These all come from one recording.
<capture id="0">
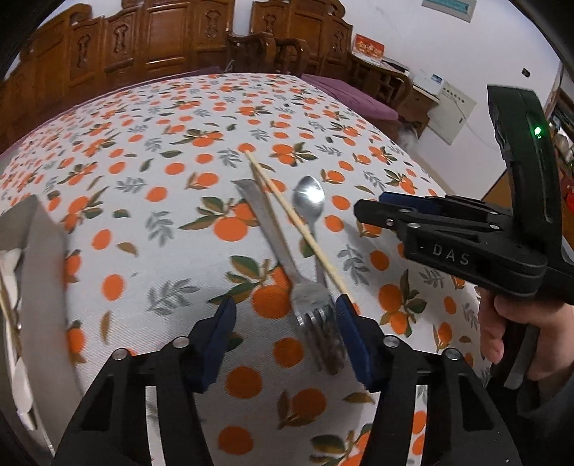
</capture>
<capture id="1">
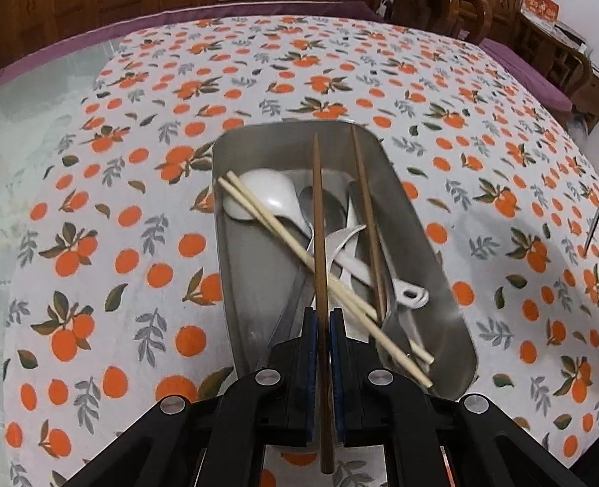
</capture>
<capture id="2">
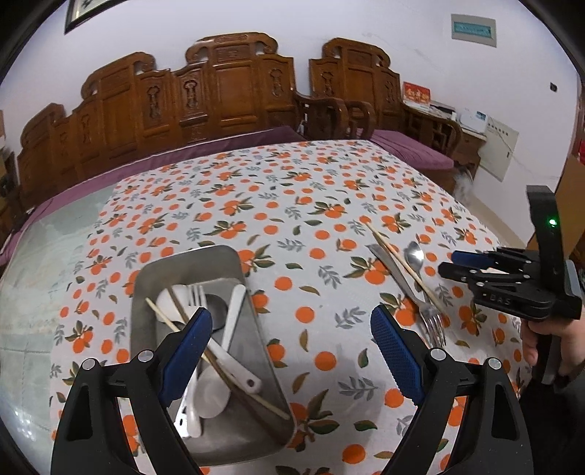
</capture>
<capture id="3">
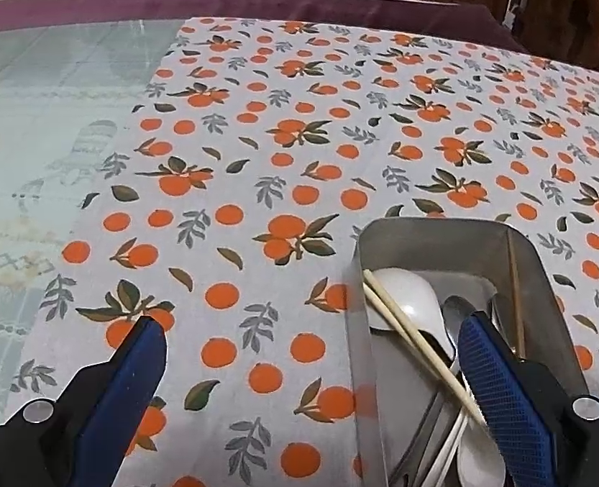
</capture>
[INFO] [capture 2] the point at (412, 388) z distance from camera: 6.3cm
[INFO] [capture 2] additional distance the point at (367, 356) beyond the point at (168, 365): 13.4cm
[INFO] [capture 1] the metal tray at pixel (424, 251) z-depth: 17.7cm
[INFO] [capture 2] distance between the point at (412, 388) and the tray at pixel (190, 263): 23.9cm
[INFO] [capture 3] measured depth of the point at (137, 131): 40.0cm
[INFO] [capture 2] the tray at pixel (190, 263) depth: 23.7cm
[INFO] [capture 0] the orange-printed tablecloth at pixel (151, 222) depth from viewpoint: 15.9cm
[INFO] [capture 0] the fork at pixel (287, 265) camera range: 16.1cm
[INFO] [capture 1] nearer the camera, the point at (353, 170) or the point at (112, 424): the point at (112, 424)
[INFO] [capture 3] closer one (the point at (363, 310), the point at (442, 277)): the point at (363, 310)
